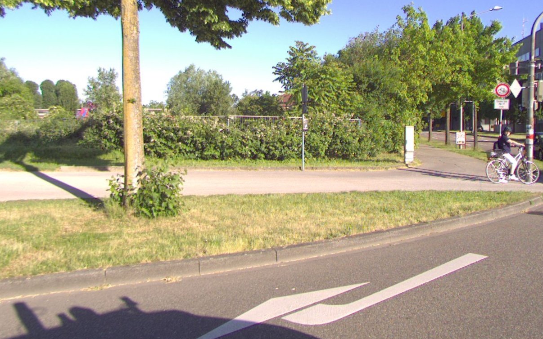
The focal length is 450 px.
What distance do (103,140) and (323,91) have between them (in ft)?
35.0

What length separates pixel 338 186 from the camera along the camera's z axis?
11.3 metres

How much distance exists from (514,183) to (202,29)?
33.1 feet

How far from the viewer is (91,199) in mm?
8697

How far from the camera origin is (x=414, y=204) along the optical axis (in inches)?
348

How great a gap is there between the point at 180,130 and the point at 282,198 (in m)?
10.2

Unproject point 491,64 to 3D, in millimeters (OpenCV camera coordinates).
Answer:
(13622, -6310, 27591)

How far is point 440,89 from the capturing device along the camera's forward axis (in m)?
30.9

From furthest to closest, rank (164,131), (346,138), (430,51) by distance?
(430,51) > (346,138) > (164,131)

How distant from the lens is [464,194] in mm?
9944

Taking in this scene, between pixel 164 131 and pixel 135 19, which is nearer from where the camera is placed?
pixel 135 19

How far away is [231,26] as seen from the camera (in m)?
7.52

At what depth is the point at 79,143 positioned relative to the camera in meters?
18.8

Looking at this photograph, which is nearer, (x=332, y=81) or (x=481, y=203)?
(x=481, y=203)

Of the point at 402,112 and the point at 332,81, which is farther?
the point at 402,112

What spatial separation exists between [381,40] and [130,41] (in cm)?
2418

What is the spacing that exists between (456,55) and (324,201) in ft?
69.8

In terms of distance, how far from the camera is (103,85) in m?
74.3

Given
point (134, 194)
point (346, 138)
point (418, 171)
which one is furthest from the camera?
point (346, 138)

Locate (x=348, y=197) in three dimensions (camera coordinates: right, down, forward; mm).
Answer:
(1658, 568, 9755)

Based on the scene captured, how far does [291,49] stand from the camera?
2268cm

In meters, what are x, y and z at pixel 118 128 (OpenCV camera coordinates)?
(-6.86, -1.75, 19.76)

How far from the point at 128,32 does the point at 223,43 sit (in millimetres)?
1748
